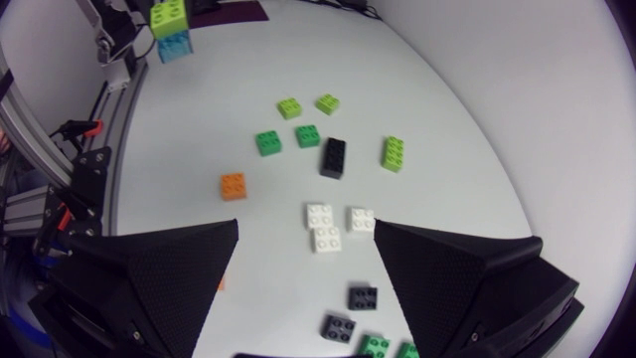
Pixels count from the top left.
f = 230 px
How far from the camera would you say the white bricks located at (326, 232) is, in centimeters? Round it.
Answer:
28 centimeters
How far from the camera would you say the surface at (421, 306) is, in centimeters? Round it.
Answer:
6 centimeters
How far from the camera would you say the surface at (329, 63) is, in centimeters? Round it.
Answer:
52 centimeters
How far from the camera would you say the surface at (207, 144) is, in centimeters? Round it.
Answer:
33 centimeters
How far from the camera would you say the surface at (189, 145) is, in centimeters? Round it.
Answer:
33 centimeters
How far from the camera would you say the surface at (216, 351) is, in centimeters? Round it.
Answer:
19 centimeters
